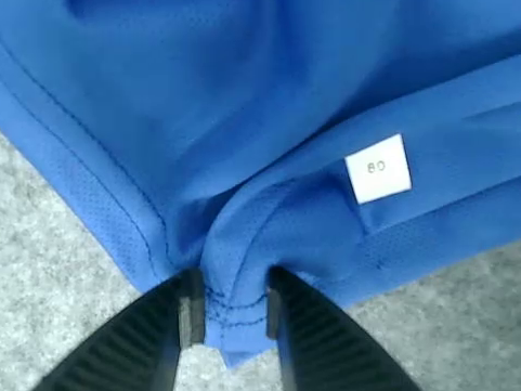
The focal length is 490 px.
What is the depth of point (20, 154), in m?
0.13
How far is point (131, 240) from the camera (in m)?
0.13
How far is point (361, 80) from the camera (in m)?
0.12
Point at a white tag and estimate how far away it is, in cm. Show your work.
Location: (376, 169)
Edge pixels: (350, 178), (406, 161)
Span in the image = √((406 - 350)² + (178 - 161)²) = 59 px
True span ≈ 1.5 cm
Depth = focal length × true span / span in the image = 490 × 1.5 / 59 = 12.5 cm
